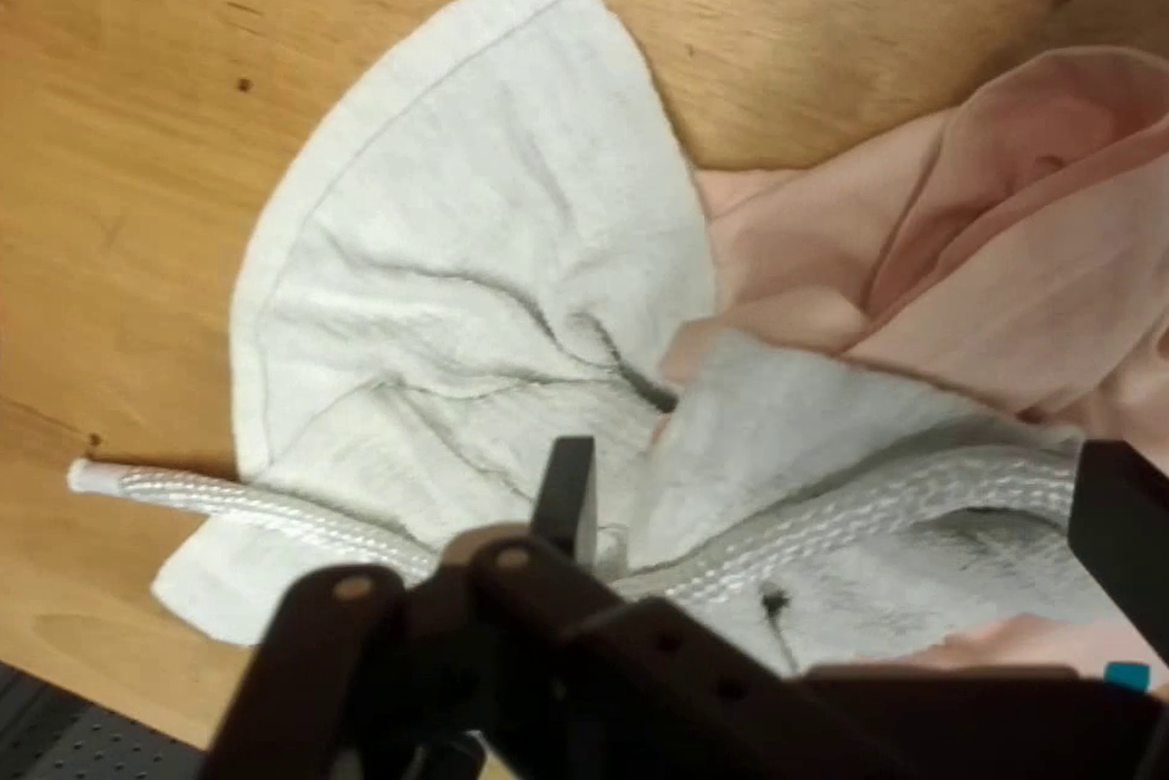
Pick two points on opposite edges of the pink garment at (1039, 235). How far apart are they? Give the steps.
Physical span ≈ 8.8 cm
Edge pixels: (998, 406), (1085, 49)
Apparent span = √((1085 - 998)² + (406 - 49)²) = 367 px
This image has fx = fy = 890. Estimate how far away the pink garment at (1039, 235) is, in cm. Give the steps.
Depth = focal length · physical span / apparent span = 890 · 8.8 / 367 = 21.3 cm
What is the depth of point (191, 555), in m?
0.359
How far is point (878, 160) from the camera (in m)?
0.257
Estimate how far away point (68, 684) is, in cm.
42.5
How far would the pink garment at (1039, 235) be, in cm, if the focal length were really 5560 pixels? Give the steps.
Depth = focal length · physical span / apparent span = 5560 · 8.8 / 367 = 133.3 cm
